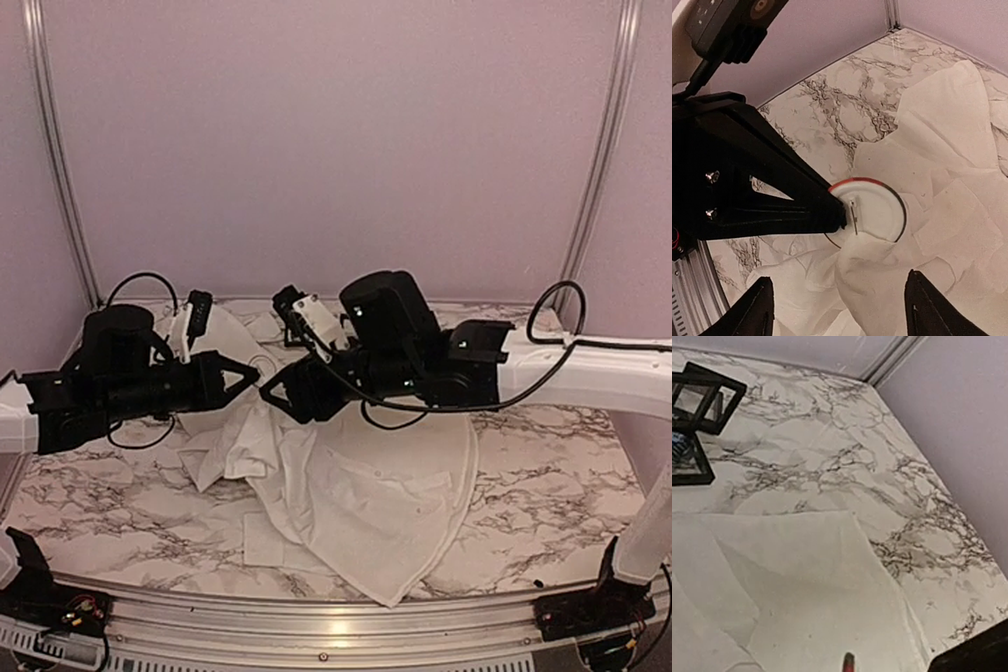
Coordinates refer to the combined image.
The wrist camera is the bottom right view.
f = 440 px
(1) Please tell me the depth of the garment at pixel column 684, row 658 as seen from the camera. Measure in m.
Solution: 0.281
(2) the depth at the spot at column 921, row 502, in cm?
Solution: 68.2
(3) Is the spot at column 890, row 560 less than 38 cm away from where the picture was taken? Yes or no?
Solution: No.
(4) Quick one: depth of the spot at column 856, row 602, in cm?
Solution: 44.2
